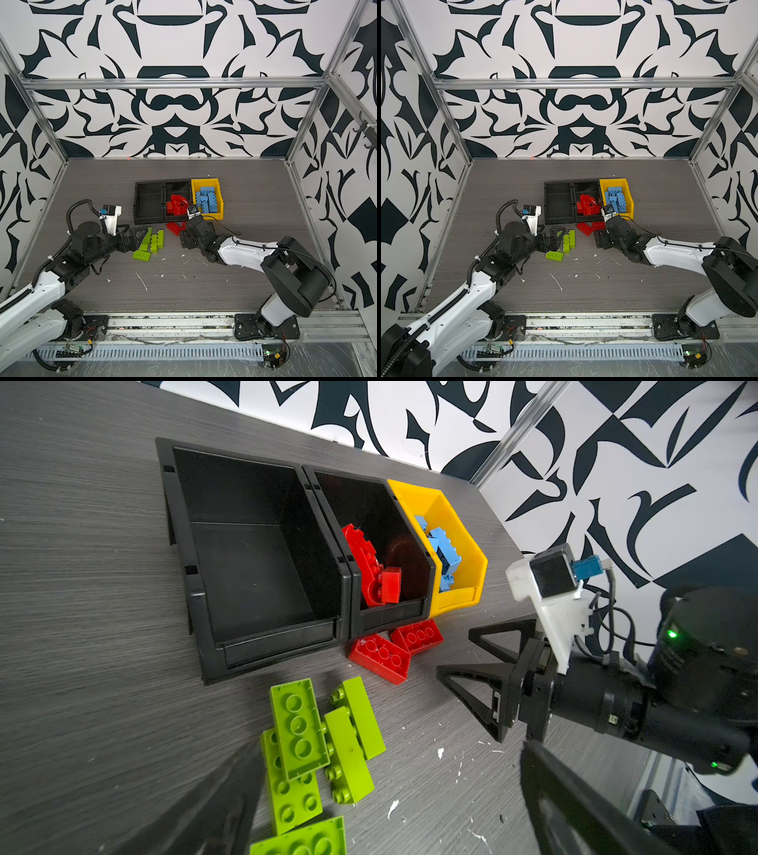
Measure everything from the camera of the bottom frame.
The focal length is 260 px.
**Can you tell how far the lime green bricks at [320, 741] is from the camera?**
20.5 centimeters

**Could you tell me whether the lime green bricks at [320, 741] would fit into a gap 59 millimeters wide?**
yes

